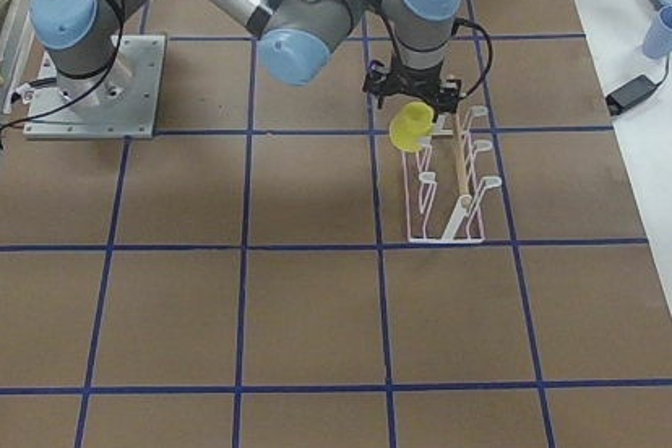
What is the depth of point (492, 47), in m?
1.283
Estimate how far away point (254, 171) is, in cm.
114.0
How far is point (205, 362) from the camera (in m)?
0.966
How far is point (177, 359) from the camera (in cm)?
97.0
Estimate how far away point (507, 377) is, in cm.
95.1
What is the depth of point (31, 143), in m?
1.168
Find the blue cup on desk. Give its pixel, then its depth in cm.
(669, 26), 129.4 cm
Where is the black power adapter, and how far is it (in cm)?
(637, 88), 129.6 cm
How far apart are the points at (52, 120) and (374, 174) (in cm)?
63.9
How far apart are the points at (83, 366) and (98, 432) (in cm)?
10.6
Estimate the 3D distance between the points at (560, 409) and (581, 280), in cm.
22.2
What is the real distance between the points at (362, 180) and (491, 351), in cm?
36.6
